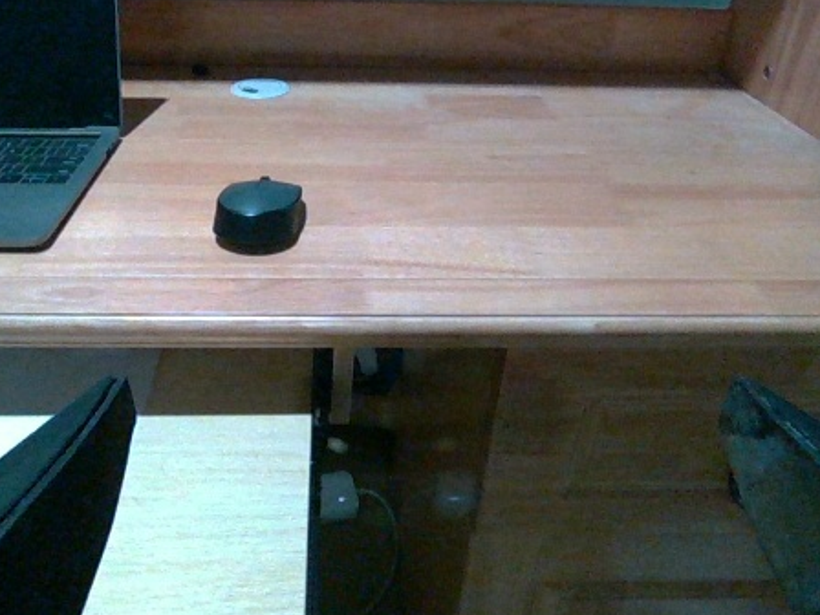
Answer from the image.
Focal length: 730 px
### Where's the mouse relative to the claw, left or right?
Left.

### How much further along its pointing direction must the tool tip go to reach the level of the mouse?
~352 mm.

